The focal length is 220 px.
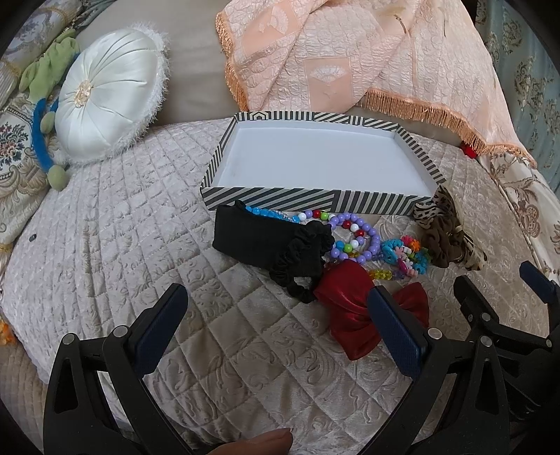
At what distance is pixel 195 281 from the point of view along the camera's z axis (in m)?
0.191

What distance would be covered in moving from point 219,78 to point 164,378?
0.571 m

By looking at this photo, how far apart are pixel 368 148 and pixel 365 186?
0.383 ft

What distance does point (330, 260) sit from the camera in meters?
0.196

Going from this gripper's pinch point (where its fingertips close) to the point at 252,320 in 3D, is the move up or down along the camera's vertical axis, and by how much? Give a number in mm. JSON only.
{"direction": "down", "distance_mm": 41}

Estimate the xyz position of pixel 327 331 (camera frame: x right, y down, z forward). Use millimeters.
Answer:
(41, 83, 159)

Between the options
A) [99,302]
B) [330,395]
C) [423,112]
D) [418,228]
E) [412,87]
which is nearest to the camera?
[330,395]

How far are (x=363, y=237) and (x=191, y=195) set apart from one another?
22.3 cm

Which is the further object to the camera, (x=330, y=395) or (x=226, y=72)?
(x=226, y=72)

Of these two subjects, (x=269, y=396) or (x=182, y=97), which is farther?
(x=182, y=97)

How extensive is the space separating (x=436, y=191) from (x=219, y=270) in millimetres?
262

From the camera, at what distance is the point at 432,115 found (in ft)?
1.193

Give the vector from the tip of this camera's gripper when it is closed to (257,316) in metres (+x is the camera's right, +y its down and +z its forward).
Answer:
(-0.016, 0.038, 0.040)

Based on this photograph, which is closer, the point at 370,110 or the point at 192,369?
the point at 192,369

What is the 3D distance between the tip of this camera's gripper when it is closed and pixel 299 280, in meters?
0.064

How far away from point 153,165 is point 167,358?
0.326 meters

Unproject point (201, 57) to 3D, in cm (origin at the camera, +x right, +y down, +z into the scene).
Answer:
(-18.4, -41.9, 37.8)

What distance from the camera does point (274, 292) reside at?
7.31 inches

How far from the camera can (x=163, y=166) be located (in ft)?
1.083

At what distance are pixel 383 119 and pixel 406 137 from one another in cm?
11.9

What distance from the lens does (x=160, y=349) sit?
2.89 inches

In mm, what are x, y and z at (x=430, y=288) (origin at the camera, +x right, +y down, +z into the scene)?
(159, 62, 177)

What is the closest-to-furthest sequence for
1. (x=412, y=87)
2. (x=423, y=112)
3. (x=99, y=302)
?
(x=99, y=302) < (x=412, y=87) < (x=423, y=112)

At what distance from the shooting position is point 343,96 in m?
0.382

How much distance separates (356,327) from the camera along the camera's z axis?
0.136 meters

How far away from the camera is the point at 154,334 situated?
0.072 metres

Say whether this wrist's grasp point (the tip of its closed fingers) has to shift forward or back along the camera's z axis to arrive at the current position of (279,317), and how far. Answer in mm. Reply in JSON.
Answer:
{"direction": "forward", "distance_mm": 39}
